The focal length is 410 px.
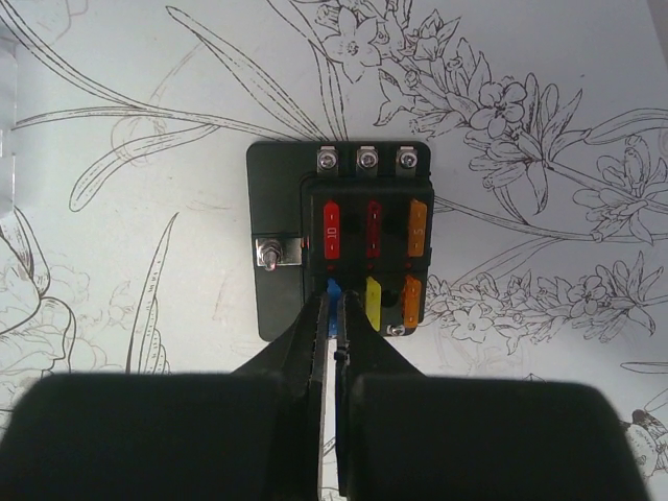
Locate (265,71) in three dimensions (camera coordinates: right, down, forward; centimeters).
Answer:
(-2.6, -6.5, 14.7)

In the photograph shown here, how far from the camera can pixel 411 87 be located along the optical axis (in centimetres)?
15.3

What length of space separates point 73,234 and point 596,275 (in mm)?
228

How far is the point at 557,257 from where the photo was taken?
184 mm

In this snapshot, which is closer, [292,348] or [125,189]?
[292,348]

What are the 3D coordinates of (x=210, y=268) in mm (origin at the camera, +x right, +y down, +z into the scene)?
(-53, 7, 171)

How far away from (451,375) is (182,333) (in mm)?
132

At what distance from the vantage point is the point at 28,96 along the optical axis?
0.143m

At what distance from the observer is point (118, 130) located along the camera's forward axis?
0.149 meters

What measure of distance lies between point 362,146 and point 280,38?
48mm

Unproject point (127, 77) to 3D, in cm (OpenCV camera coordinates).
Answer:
(-7.4, -6.2, 14.4)

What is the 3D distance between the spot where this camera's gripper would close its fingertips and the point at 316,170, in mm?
49

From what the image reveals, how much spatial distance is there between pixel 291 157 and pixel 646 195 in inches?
6.10

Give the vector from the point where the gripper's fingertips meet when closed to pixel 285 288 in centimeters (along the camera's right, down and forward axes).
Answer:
(-1.6, -0.3, 2.2)

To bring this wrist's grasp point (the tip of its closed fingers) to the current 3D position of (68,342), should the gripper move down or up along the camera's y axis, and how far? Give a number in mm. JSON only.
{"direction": "down", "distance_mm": 21}

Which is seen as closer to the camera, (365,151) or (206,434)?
(206,434)

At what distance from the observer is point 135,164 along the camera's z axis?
0.154 metres

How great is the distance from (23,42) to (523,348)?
23.8 cm

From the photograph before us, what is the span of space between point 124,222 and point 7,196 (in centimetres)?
4.3

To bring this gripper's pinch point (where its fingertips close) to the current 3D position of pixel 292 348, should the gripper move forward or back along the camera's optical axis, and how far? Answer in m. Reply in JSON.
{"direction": "back", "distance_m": 0.058}

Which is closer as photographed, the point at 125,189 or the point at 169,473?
the point at 169,473

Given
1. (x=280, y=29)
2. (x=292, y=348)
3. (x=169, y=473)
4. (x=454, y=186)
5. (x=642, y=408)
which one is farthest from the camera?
(x=642, y=408)

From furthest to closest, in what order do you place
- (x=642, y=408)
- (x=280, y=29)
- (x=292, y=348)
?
(x=642, y=408), (x=280, y=29), (x=292, y=348)

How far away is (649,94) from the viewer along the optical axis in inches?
6.39

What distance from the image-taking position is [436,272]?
181 mm

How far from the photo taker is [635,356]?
20.9cm

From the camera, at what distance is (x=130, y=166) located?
154mm
